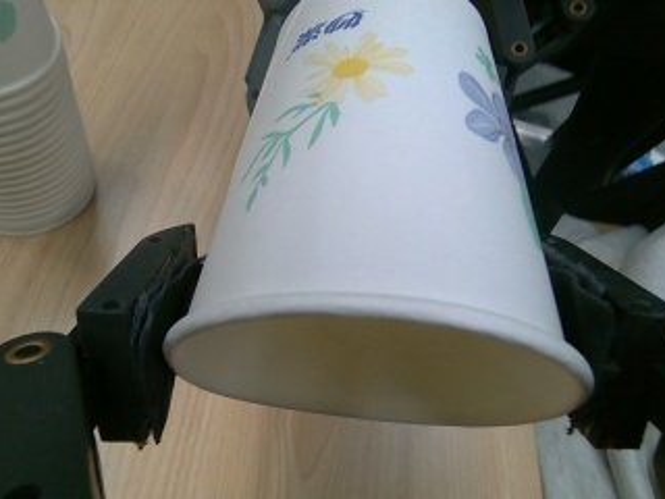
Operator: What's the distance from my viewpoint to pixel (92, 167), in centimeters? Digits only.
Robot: 25.5
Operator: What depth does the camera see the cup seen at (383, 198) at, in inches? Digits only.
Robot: 2.4
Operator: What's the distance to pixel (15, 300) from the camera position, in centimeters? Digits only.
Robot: 21.6
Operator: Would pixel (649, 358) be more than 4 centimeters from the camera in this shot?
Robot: yes
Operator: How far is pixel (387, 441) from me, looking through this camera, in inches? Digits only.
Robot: 9.2
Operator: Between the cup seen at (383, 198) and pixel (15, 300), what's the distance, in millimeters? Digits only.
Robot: 230
